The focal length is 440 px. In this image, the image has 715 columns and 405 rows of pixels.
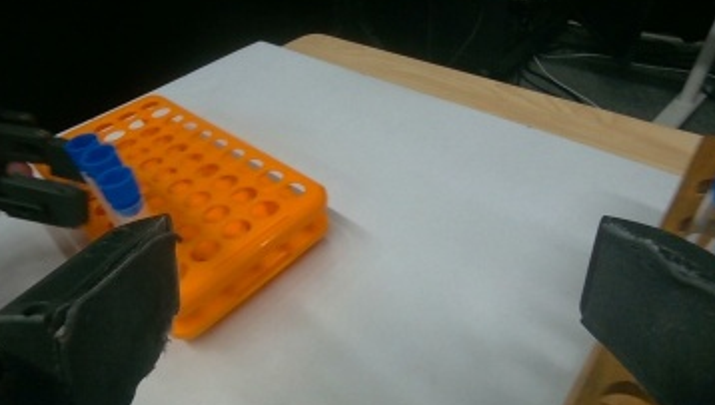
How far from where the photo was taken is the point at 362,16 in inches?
61.68

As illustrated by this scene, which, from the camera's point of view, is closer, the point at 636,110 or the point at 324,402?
the point at 324,402

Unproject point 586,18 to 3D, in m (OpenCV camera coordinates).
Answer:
(0.899, -0.725, 1.761)

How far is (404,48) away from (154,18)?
85.5cm

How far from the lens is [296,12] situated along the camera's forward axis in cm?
151.2

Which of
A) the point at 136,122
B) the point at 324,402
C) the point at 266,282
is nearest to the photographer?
the point at 324,402

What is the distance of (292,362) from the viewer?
0.243 meters

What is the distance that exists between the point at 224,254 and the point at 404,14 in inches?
57.18

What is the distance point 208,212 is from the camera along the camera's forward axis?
0.275 m

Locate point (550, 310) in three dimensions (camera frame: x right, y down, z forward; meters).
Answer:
(0.111, 0.062, 0.255)

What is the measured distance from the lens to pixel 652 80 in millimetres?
1642

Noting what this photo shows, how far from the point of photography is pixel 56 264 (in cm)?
31.5

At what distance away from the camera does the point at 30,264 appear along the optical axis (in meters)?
0.318

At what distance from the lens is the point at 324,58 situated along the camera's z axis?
0.592m

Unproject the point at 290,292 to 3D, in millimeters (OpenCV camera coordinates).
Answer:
(-44, 58, 279)

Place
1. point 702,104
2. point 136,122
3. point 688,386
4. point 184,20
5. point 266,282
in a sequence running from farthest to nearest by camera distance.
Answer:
point 702,104 > point 184,20 > point 136,122 > point 266,282 > point 688,386

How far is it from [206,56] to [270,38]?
0.280 metres

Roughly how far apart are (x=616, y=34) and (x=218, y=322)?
173.4cm

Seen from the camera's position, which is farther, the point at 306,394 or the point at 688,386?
the point at 306,394

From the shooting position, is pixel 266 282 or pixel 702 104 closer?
pixel 266 282

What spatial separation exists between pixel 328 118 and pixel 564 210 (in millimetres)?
233

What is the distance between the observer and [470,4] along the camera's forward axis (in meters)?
1.419

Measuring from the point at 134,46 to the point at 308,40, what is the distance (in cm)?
64.2
